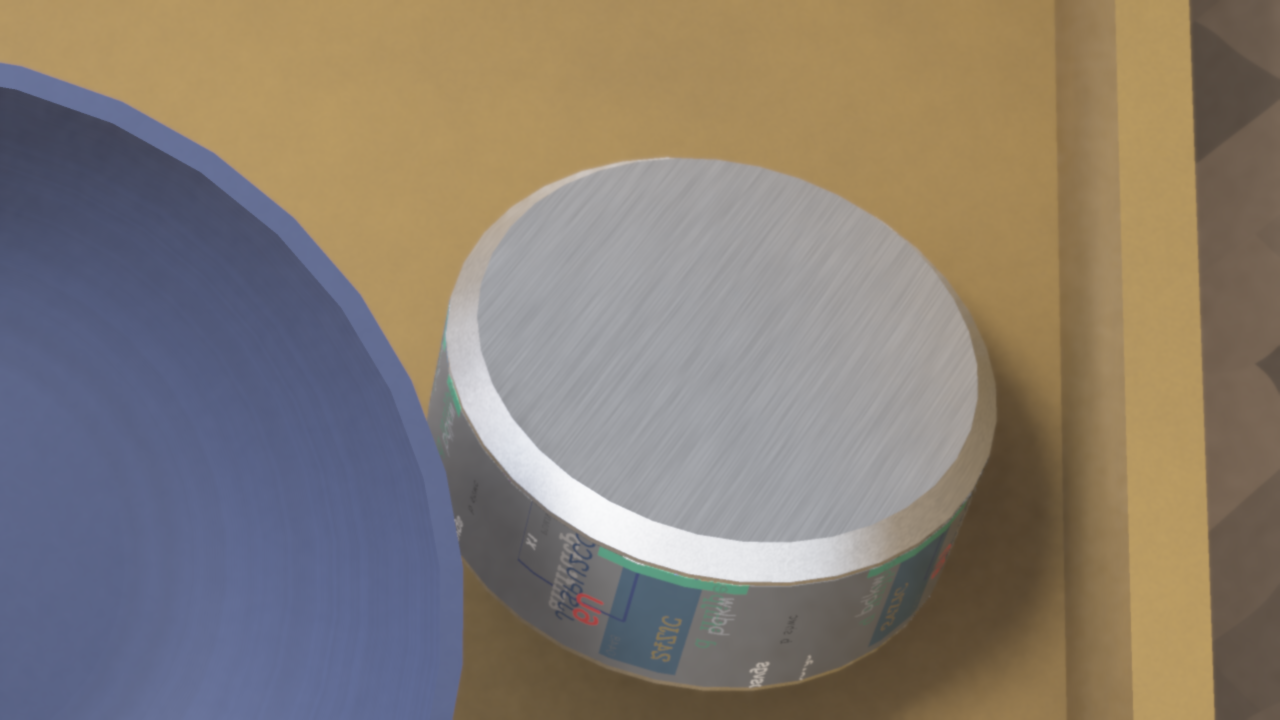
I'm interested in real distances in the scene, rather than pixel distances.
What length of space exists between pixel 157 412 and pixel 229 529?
0.063 feet

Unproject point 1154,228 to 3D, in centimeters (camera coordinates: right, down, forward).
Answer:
(7.4, -1.9, 45.5)

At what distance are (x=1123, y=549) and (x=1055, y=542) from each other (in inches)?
2.79

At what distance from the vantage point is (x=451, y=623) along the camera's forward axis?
414 mm

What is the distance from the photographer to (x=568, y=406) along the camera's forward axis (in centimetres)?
46.1

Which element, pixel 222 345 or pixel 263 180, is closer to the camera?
pixel 222 345

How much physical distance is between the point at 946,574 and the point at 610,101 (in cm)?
10.2

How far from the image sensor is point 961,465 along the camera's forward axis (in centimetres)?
46.9

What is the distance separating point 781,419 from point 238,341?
8.6cm

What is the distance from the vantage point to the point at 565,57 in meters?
0.55

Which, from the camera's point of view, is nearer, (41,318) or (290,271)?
(290,271)

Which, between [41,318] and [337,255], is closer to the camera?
[41,318]

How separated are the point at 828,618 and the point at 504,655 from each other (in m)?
0.07

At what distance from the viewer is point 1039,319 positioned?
1.731 ft

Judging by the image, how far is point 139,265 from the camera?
42.4cm

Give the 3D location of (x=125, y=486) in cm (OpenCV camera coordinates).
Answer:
(-7.2, 1.8, 44.0)

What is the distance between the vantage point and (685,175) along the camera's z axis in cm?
49.7

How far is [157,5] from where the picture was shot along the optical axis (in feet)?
1.81

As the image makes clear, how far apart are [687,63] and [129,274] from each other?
5.85 inches

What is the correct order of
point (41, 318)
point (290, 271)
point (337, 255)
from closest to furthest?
point (290, 271), point (41, 318), point (337, 255)

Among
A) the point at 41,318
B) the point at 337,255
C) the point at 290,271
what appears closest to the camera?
the point at 290,271

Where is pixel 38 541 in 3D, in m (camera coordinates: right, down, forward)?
(-0.084, 0.025, 0.440)

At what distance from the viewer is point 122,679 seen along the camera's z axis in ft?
1.46
